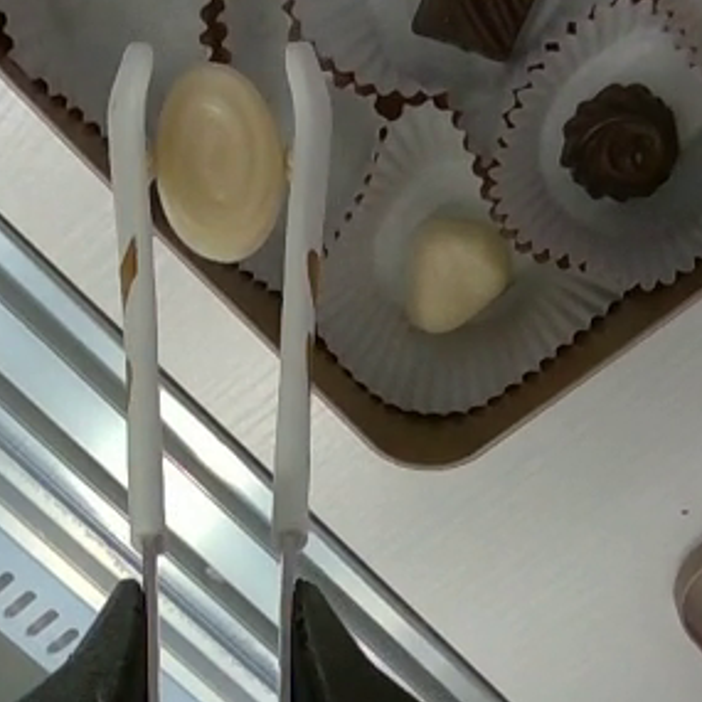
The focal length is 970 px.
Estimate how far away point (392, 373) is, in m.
0.277
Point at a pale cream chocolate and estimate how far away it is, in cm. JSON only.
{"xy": [220, 126], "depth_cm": 18.6}
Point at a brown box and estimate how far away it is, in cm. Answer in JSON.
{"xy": [484, 432], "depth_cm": 25.1}
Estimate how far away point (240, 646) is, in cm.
36.2
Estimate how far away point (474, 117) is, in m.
0.240
